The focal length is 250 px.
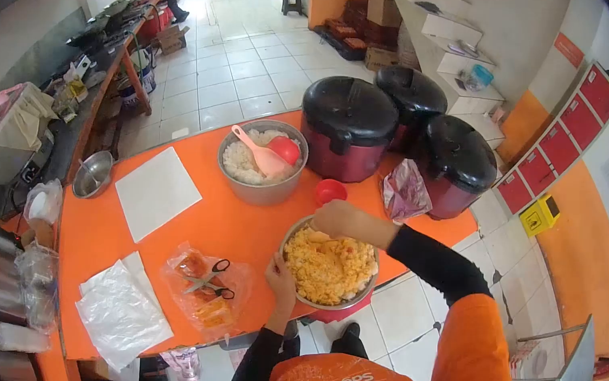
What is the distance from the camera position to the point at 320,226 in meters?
0.431

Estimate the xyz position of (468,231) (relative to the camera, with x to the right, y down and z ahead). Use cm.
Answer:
(56.6, 12.6, 70.2)

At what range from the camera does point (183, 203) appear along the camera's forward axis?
2.192 ft

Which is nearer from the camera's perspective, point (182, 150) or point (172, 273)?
point (172, 273)

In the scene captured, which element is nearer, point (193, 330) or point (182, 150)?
point (193, 330)

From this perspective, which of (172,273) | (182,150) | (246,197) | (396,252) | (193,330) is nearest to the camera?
(396,252)

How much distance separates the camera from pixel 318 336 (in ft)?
4.117

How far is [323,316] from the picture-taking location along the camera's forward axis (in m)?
1.003

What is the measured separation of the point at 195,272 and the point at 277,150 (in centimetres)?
37.2

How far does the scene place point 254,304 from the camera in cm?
53.1

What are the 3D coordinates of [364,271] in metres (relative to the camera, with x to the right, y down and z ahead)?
(0.140, 0.184, 0.531)

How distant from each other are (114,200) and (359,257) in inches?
31.57

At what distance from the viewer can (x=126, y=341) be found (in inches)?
16.45

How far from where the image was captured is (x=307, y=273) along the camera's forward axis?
0.527 metres

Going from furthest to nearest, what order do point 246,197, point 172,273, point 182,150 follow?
point 182,150
point 246,197
point 172,273

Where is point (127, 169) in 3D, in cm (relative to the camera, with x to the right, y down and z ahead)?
(-64.1, -9.1, 72.8)

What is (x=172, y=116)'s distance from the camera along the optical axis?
2136mm

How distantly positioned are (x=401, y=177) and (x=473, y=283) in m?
0.436

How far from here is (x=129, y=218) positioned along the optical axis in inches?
25.01

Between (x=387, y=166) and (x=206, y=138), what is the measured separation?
0.625m

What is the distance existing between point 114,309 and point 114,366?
0.554 ft

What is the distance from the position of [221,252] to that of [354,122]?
47.9 centimetres

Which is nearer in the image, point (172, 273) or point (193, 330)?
point (193, 330)
